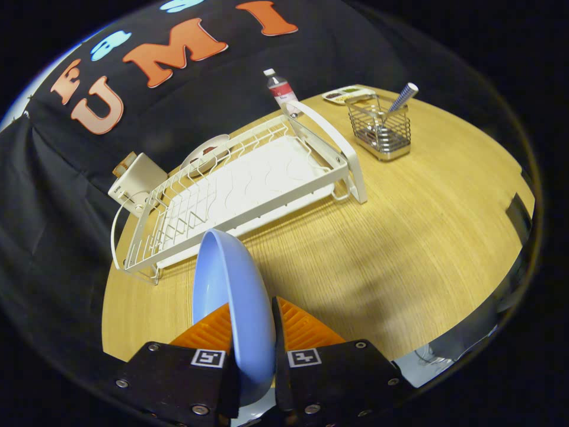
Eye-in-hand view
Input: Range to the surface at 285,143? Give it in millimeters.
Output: 451
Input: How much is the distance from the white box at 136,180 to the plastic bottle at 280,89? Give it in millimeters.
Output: 495
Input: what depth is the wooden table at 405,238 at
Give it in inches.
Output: 7.6
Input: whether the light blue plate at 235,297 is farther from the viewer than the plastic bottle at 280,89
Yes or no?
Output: no
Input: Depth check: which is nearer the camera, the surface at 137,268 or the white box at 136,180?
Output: surface at 137,268
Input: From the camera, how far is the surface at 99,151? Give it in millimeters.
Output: 539
